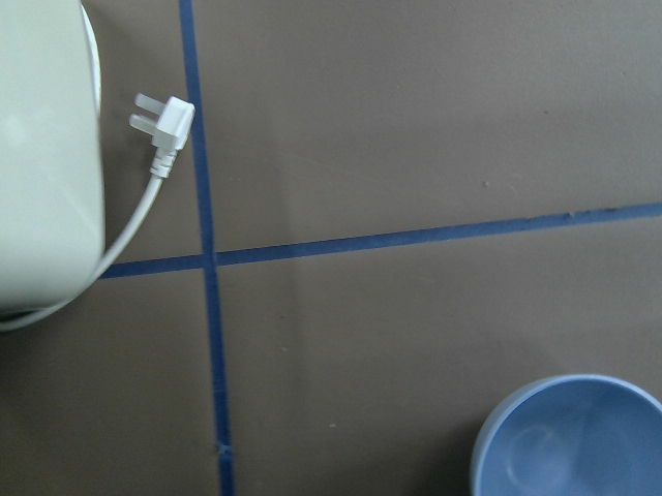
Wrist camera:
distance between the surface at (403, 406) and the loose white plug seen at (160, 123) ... 10.2 in
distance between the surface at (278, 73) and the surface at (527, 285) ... 9.4 in
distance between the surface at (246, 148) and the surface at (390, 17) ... 5.8 in
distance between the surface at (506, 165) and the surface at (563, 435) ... 7.7 in
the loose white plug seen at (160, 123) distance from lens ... 12.9 in
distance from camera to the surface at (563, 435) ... 13.2 in
